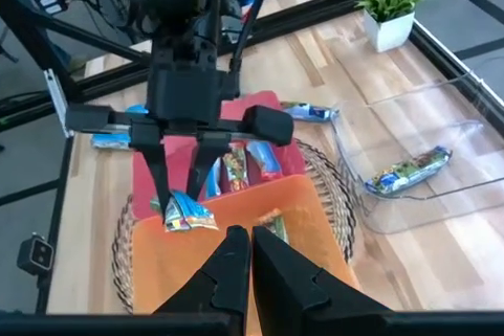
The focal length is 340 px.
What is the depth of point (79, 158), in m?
0.71
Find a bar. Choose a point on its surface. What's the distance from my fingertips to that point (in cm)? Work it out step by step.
Where the fingertips would meet: at (256, 244), depth ~ 10.9 cm
Bar: at (189, 216), depth ~ 27.1 cm
Forward = object depth - fingertip depth = 27.1 - 10.9 = 16.2 cm
Right of the fingertips ~ -3.7 cm
Down from the fingertips ~ 0.5 cm
Distance = sqrt(forward**2 + right**2 + down**2) = sqrt(16.2**2 + (-3.7)**2 + 0.5**2) = 16.6 cm
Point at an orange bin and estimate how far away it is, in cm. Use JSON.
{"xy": [173, 260], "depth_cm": 50.7}
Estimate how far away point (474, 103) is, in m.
0.53
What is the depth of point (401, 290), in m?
0.41
